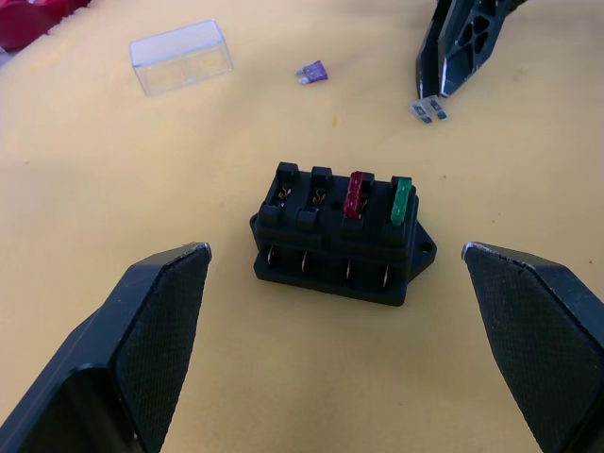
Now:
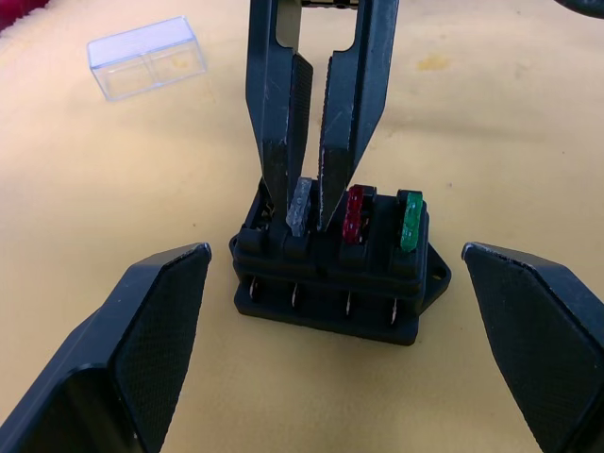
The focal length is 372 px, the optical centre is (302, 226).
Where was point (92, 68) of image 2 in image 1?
[133, 66]
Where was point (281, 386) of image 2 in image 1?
[291, 335]
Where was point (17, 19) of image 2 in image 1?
[63, 18]
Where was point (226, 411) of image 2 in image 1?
[245, 352]
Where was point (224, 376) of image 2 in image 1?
[244, 325]
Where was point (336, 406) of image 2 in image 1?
[334, 352]
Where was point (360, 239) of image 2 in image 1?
[359, 215]
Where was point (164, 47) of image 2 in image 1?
[197, 48]
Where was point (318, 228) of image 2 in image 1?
[324, 206]
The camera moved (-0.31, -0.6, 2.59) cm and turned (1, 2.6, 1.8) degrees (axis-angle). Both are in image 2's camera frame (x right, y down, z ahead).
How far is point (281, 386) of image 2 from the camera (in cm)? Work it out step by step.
In image 1: (291, 335)
Lens distortion: small
Without the rotation = (291, 335) rotated by (-1, -2.6, -1.8) degrees = (278, 343)
Shift in y = 343 − 386 = -43 px
Pixels from centre = 343 − 226 = 117 px
Depth = (focal length × move down − pixels from centre × move ahead) / shift = (372 × (-0.6) − 117 × 2.59) / (-43) = (-223.2 − 303.03) / (-43) = -526.23 / (-43) = 12.2 cm
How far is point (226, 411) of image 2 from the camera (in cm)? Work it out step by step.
In image 1: (245, 352)
Lens distortion: small
Without the rotation = (245, 352) rotated by (-1, -2.6, -1.8) degrees = (231, 362)
Shift in y = 362 − 411 = -49 px
Pixels from centre = 362 − 226 = 136 px
Depth = (focal length × move down − pixels from centre × move ahead) / shift = (372 × (-0.6) − 136 × 2.59) / (-49) = (-223.2 − 352.24) / (-49) = -575.44 / (-49) = 11.7 cm
